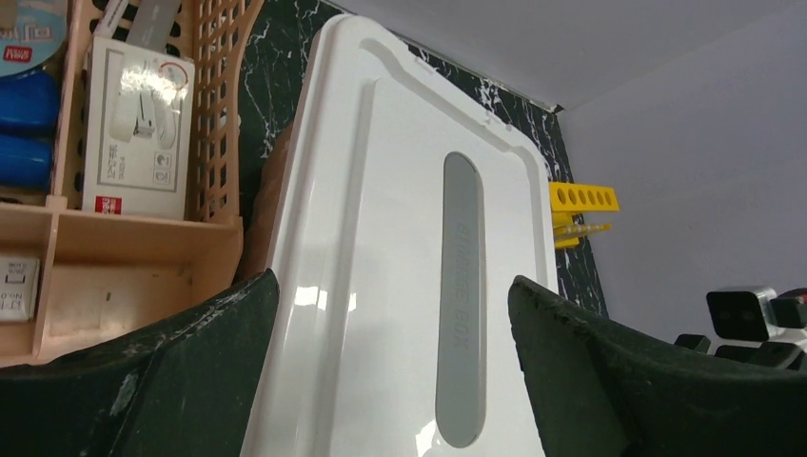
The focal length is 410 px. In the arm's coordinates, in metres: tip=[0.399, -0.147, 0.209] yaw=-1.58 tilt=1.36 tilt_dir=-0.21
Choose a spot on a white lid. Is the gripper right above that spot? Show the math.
White lid: at (360, 357)
Going straight down, the gripper lands at: (323, 304)
Gap right in the picture ≈ 0.023 m
Gap up in the picture ≈ -0.020 m
Picture right, in the arm's axes = (cos(yaw), sin(yaw)) = (cos(-1.58), sin(-1.58)) = (-0.009, -1.000)
Picture up, in the arm's axes = (-sin(yaw), cos(yaw)) = (1.000, -0.009)
Move = gap right × picture right + gap up × picture up = 0.023 × (-0.009, -1.000) + (-0.020) × (1.000, -0.009) = (-0.020, -0.023) m
Target = tip + move = (0.399, -0.147) + (-0.020, -0.023) = (0.379, -0.170) m
Distance to move = √((-0.020)² + (-0.023)²) = 0.030 m
Lined up (within 0.02 m)? 0.030 ≥ 0.02, so no
